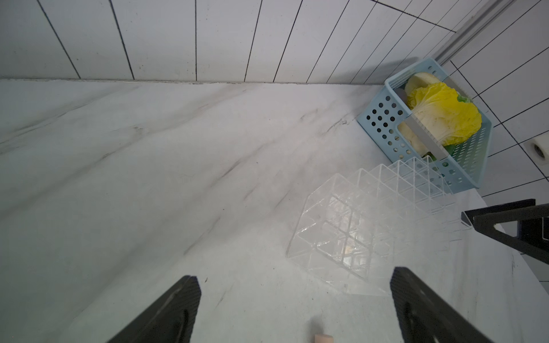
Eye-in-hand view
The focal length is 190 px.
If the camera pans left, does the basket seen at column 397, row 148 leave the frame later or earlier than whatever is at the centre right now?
earlier
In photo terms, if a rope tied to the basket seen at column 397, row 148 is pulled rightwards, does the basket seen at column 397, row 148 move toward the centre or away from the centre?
away from the centre
